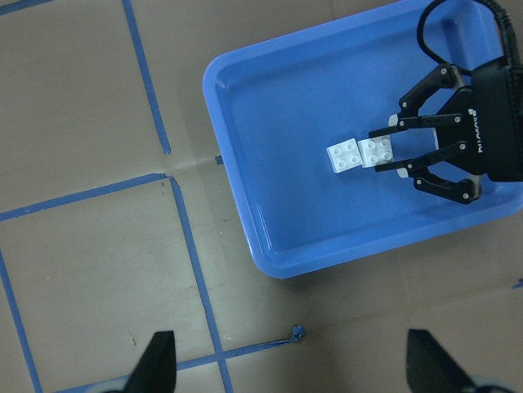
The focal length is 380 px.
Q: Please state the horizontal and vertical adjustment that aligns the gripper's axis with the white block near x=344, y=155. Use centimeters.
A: Right by 7.9 centimeters, then up by 7.5 centimeters.
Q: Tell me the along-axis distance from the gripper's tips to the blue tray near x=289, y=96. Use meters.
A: 0.316 meters.
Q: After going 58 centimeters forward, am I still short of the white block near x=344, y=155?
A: Nope.
